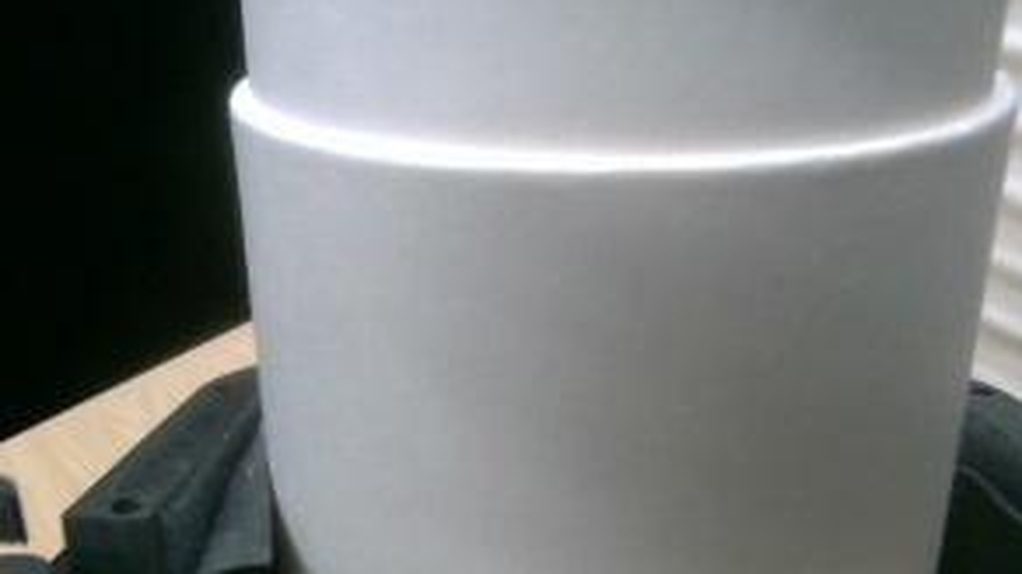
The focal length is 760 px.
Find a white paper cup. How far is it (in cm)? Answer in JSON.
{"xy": [617, 281], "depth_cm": 4.4}
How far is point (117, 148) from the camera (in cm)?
77.6
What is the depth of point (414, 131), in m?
0.045
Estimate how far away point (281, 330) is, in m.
0.058
